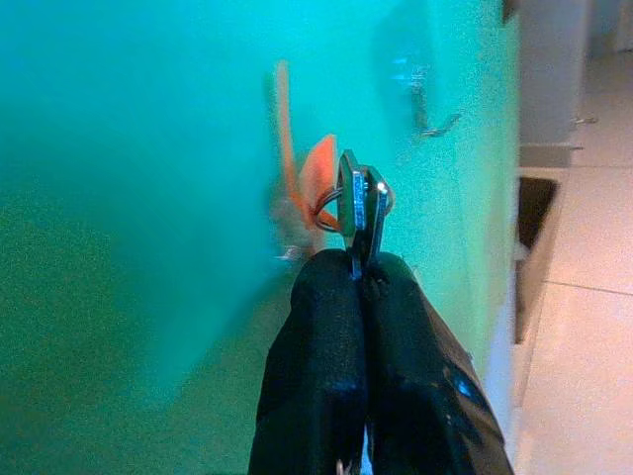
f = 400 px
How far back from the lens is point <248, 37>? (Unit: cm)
8.8

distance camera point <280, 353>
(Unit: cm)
6.8

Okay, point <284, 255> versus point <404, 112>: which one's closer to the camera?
point <284, 255>

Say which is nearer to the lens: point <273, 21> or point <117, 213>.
point <117, 213>

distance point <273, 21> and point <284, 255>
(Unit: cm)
5.7

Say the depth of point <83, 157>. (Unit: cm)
6.6

